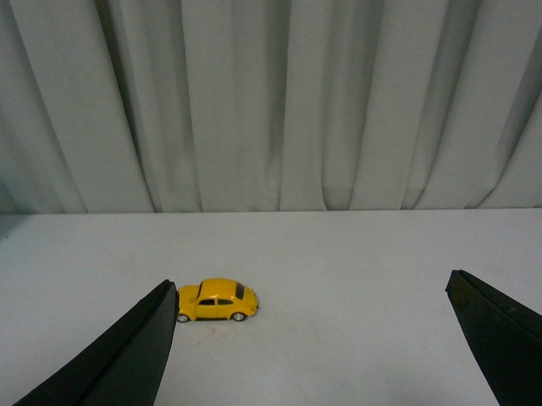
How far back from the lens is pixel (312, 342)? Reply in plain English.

Roughly 15.2 in.

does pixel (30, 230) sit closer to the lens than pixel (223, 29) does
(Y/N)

N.

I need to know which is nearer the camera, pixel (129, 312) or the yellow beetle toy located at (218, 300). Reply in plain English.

The nearer one is pixel (129, 312).

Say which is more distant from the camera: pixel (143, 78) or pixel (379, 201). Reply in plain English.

That would be pixel (379, 201).

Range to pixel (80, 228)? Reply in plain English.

Somewhere near 23.4 in.

